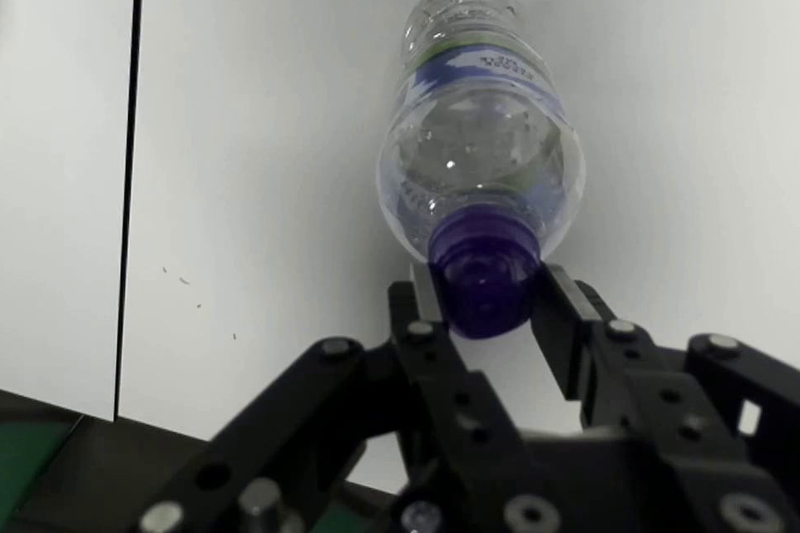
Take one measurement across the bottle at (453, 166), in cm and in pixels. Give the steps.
Physical span ≈ 6.7 cm
Edge pixels: (379, 200), (565, 117)
Apparent span = √((565 - 379)² + (200 - 117)²) = 204 px
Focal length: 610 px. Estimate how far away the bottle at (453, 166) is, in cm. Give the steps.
Depth = focal length × physical span / apparent span = 610 × 6.7 / 204 = 20.0 cm
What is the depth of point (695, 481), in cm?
7.7
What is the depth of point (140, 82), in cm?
44.2
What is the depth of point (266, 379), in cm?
57.8
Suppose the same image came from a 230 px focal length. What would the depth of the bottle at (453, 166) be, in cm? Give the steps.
Depth = focal length × physical span / apparent span = 230 × 6.7 / 204 = 7.6 cm
